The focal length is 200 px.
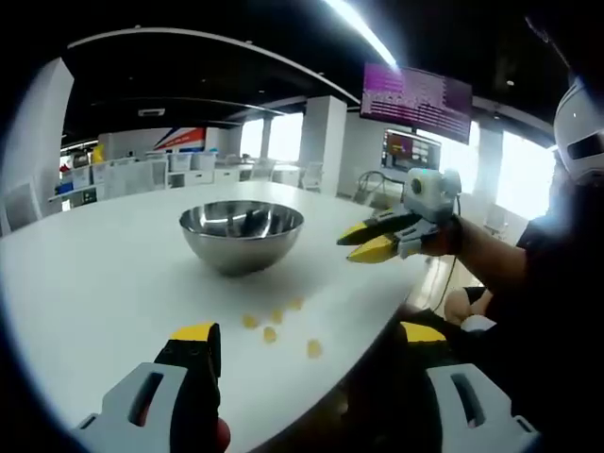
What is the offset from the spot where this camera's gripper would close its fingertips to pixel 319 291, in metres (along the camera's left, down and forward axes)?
(-0.020, 0.038, 0.158)

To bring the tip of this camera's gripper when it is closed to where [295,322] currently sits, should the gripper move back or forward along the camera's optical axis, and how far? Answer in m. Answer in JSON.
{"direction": "forward", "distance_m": 0.093}

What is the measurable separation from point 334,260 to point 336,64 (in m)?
3.789

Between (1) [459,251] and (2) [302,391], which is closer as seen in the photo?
(2) [302,391]

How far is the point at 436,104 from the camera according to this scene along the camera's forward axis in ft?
2.217

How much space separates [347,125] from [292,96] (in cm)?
170.4

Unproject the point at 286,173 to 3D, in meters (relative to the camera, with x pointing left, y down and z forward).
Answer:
(0.343, -0.924, 3.146)

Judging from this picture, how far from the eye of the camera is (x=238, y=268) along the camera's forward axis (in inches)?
9.82

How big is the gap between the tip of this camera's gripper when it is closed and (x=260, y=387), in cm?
9.4

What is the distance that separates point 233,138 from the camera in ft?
19.609

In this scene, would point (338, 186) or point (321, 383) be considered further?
point (338, 186)

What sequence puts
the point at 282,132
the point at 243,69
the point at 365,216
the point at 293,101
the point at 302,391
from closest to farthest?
the point at 302,391 → the point at 365,216 → the point at 243,69 → the point at 293,101 → the point at 282,132

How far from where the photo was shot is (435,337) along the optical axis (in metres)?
0.080

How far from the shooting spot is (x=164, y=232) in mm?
398

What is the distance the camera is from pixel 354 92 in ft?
12.164

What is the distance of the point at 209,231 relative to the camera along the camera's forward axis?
31.7cm

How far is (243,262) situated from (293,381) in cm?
15.3

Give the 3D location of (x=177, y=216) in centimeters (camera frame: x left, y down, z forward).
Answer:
(39.0, -4.1, 51.1)

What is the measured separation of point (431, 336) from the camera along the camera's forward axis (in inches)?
3.20

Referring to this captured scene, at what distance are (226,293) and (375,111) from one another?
98.3cm

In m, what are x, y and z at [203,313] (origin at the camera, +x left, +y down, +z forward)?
(0.126, 0.101, 0.203)

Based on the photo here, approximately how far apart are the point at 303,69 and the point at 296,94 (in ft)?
5.280

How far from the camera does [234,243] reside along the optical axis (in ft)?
0.715

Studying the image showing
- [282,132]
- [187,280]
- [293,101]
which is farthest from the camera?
[282,132]

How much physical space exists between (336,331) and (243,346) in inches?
4.16

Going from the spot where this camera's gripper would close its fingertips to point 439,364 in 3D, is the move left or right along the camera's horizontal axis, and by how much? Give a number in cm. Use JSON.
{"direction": "right", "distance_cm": 6.0}
